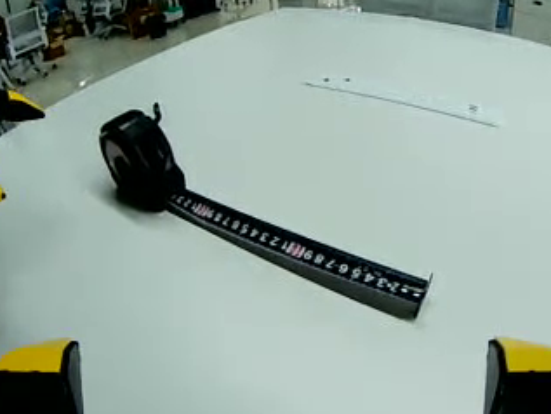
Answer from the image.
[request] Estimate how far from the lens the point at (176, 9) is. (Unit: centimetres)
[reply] 415 cm
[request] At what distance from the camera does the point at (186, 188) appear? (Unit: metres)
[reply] 0.35 m
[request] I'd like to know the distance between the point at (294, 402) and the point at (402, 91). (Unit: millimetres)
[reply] 458 mm
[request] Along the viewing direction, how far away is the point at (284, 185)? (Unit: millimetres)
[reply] 356 mm
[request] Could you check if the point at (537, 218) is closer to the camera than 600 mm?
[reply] yes
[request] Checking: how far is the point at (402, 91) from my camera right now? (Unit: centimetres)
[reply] 51 cm
